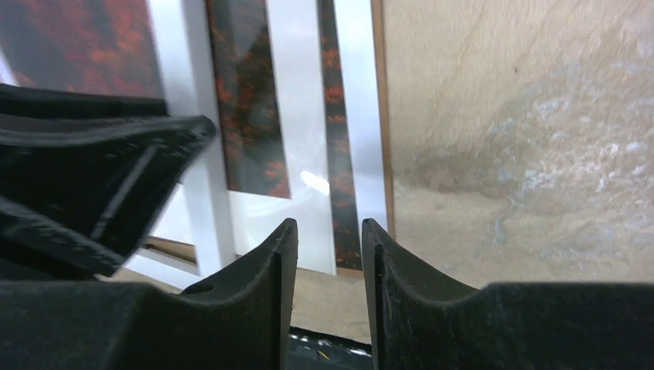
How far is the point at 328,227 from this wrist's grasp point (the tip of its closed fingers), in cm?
4.8

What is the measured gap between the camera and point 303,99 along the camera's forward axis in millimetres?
168

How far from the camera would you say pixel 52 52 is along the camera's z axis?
22.3cm

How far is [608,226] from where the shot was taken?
5.59 inches

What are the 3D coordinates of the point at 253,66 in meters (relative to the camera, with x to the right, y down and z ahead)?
(-0.041, -0.064, 0.171)

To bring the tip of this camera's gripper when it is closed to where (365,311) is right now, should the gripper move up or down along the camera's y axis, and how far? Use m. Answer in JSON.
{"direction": "down", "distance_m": 0.063}

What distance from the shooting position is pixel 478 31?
0.427ft

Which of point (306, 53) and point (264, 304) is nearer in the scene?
point (264, 304)

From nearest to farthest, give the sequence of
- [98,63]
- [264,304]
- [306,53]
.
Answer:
[264,304]
[306,53]
[98,63]

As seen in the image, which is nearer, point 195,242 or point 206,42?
point 206,42

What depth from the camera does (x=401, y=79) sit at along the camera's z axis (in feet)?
0.49

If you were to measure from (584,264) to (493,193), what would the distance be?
0.05m

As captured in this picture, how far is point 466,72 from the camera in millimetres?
138

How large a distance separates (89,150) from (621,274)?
230 mm

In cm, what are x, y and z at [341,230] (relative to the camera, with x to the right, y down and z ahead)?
(0.5, 2.3, 19.5)

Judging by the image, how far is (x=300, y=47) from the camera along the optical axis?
158 millimetres

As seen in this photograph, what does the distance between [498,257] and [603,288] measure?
0.477 feet

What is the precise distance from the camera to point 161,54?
6.67 inches

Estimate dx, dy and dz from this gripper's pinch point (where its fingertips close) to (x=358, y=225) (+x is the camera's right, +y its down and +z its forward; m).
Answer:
(0.016, 0.004, 0.039)

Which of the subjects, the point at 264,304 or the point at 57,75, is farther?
the point at 57,75

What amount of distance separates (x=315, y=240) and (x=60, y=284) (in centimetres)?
17.2

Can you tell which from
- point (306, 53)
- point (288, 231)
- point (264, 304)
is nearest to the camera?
point (264, 304)

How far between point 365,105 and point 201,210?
12.2 cm

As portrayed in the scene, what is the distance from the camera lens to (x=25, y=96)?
133mm

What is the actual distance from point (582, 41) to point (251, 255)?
5.41 inches

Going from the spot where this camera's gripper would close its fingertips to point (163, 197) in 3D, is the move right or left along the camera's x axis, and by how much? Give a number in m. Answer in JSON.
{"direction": "left", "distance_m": 0.081}

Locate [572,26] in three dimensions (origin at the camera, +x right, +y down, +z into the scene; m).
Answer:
(0.086, -0.059, 0.119)
